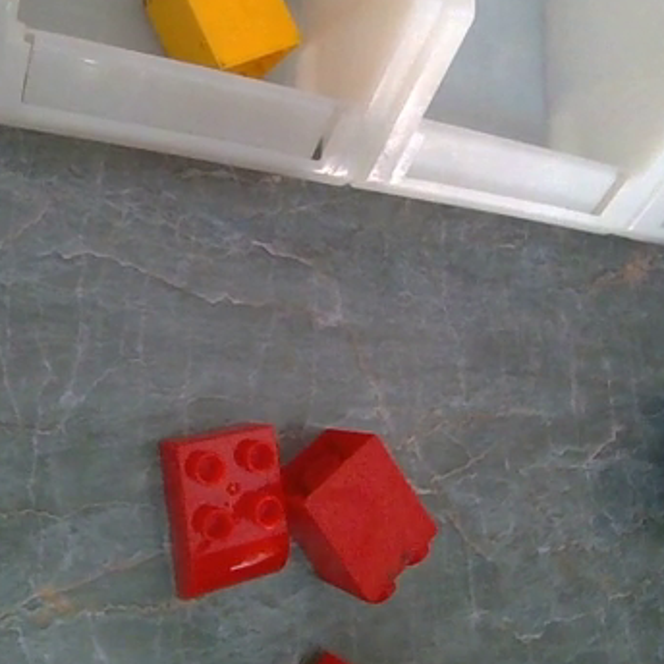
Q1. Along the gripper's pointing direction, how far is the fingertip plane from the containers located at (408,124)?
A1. 160 mm

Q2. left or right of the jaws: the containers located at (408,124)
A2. right

